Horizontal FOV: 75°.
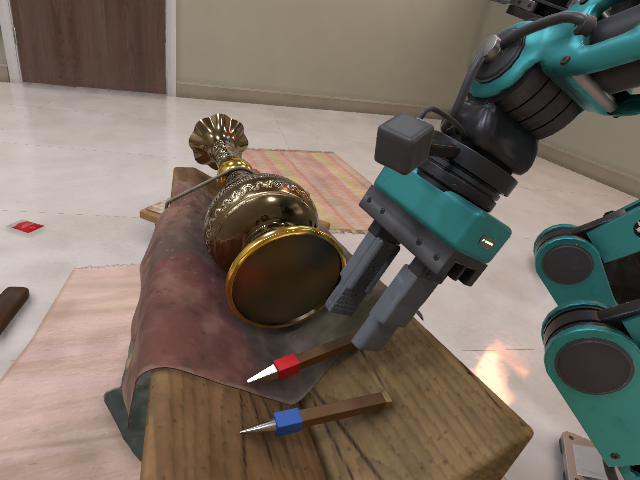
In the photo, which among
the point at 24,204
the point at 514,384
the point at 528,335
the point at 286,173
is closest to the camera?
the point at 514,384

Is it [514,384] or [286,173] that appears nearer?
[514,384]

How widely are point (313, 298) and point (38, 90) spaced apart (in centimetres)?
266.6

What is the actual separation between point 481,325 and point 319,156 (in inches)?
50.24

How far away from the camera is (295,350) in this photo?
1.251 ft

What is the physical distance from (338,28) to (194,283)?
2994 millimetres

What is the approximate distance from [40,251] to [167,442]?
977 millimetres

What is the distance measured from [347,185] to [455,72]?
2.281 meters

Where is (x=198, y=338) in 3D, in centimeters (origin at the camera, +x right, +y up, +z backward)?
(-9.3, -7.6, -32.2)

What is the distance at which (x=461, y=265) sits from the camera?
28.5 centimetres

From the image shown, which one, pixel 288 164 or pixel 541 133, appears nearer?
pixel 541 133

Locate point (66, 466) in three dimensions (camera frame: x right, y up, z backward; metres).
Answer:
(-0.348, -0.311, -0.577)

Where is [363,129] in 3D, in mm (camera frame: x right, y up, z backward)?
(289, 733, -2788)

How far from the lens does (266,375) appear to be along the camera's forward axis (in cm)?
32.1

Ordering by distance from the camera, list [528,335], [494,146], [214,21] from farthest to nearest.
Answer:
1. [214,21]
2. [528,335]
3. [494,146]

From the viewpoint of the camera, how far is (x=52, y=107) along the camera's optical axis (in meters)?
2.100

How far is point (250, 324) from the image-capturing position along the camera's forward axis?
0.371 metres

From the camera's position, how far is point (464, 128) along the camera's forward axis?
274 millimetres

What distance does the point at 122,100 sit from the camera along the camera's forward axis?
2452 mm

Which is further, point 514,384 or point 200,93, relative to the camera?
point 200,93

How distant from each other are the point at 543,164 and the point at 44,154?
8.939 feet

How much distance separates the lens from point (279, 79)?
2.964 m

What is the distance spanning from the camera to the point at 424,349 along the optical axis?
0.346 m
